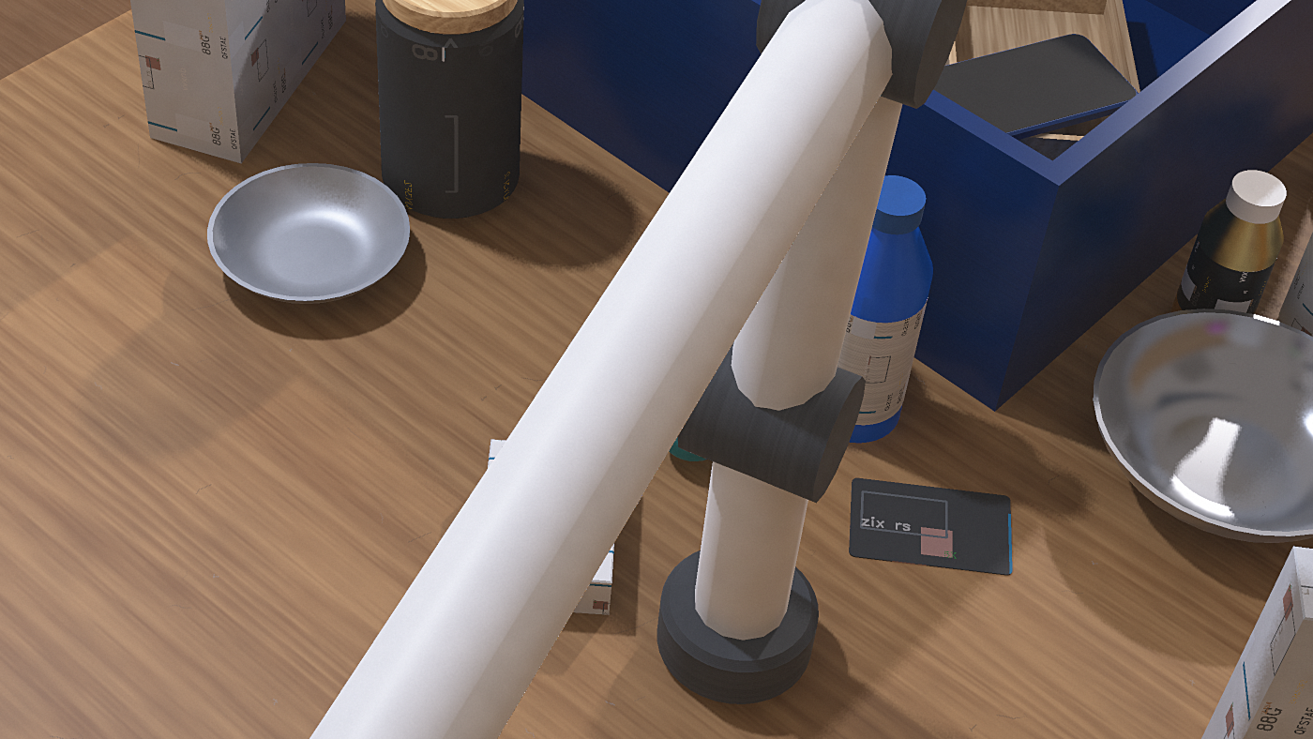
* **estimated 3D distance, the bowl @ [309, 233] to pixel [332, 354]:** 0.096 meters.
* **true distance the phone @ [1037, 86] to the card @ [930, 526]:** 0.325 meters.
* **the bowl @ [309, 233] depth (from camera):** 1.209 meters.
